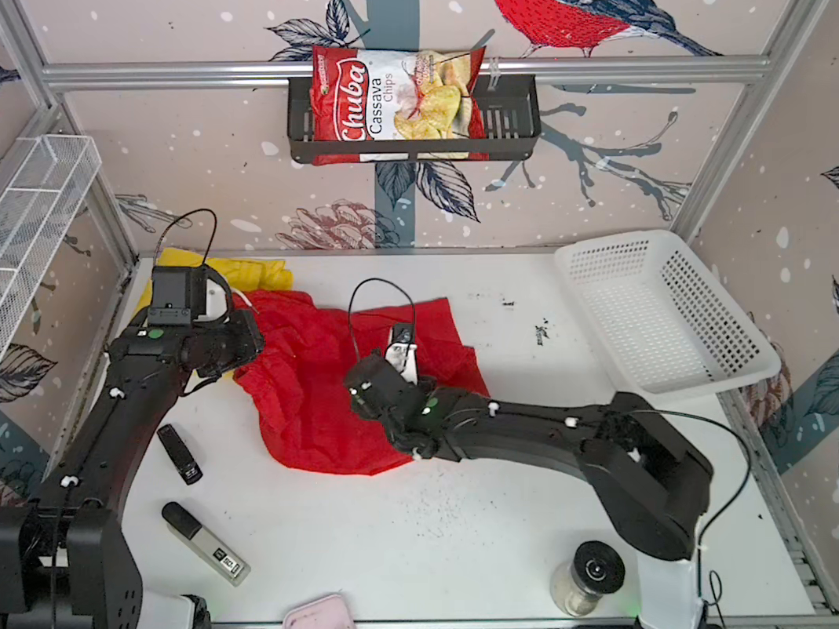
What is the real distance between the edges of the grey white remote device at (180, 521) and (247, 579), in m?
0.12
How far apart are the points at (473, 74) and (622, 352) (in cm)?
58.0
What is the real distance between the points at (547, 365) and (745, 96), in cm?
58.8
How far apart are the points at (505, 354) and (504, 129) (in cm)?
40.6
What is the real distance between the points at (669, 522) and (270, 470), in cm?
59.5
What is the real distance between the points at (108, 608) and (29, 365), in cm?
65.5
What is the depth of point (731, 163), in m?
1.08
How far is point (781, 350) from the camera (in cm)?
95.4
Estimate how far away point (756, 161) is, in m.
1.03
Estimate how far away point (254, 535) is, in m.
0.86
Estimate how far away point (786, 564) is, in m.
0.82
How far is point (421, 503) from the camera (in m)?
0.89
